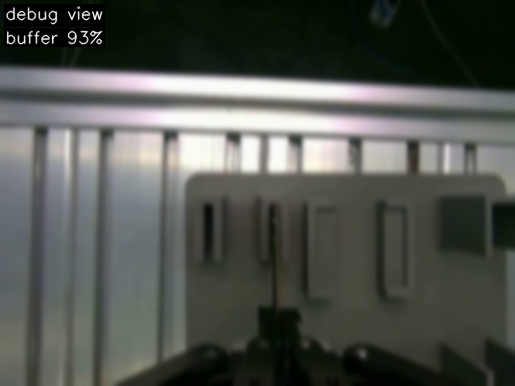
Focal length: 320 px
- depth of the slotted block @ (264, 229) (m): 0.182
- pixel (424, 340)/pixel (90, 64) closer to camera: pixel (424, 340)
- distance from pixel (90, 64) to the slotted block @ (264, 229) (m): 1.070
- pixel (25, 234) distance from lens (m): 0.195
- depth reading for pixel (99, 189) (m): 0.201
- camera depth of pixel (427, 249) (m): 0.203
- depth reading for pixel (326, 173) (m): 0.200
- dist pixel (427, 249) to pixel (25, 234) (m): 0.252
